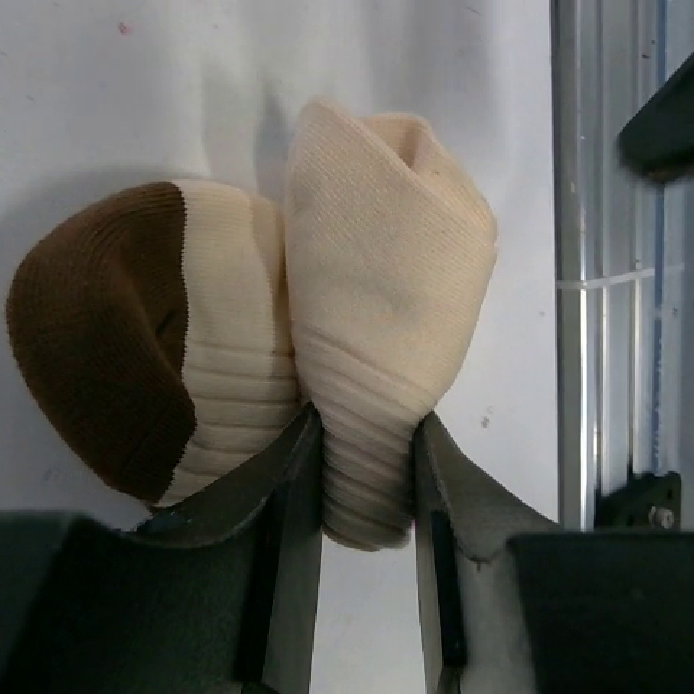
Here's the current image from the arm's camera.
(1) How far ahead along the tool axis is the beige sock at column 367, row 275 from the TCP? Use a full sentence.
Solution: The forward distance from the fingertips along the gripper's axis to the beige sock at column 367, row 275 is 0.012 m.
